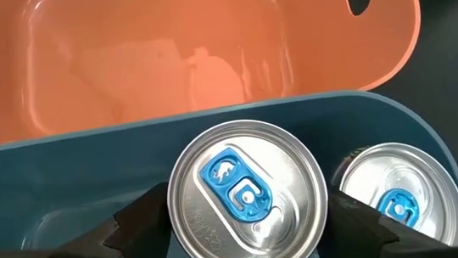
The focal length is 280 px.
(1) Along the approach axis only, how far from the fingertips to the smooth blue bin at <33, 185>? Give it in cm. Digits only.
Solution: 4.8
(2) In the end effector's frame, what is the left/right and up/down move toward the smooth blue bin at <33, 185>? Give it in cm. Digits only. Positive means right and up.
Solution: (-11.5, -2.3)
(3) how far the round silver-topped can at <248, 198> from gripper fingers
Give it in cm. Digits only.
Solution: 1.7
